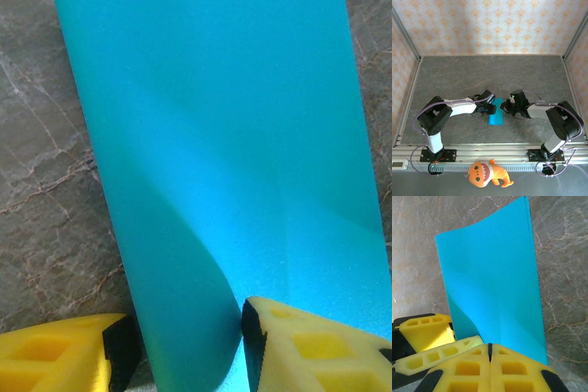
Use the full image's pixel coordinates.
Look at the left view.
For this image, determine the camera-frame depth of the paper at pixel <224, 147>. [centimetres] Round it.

9

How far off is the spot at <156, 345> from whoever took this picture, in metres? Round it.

0.09

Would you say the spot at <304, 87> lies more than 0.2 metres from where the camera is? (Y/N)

N

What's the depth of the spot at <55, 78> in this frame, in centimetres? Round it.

8

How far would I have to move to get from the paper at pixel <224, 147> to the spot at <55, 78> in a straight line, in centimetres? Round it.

5

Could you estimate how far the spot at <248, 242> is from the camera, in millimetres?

98

